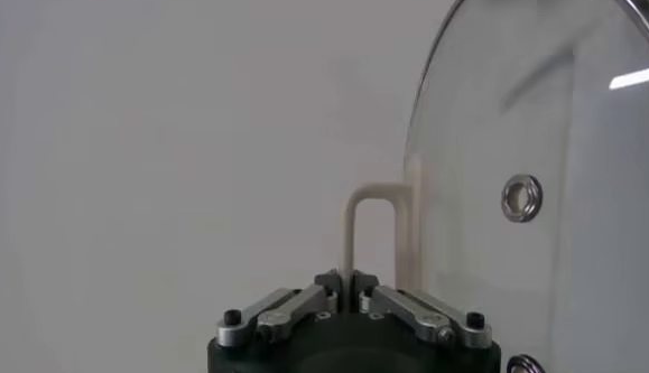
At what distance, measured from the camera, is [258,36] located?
1.892 feet

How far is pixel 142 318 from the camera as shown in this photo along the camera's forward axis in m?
0.603

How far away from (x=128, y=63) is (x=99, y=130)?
12.0 centimetres

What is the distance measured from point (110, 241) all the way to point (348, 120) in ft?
1.436

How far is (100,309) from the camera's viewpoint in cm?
61.1

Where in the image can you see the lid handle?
[373,232]

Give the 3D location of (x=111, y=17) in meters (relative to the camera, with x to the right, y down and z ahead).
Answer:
(-0.345, -0.273, 0.593)

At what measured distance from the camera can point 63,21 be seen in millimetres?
596

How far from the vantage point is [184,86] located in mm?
587

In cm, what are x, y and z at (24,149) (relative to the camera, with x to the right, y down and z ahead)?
(-49.5, -6.1, 60.0)

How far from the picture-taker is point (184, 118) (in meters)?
0.588

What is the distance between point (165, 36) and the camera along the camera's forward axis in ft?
1.926

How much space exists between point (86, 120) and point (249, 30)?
0.305 meters

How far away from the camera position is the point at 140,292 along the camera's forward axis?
1.977 ft

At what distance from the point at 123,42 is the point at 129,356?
518 millimetres
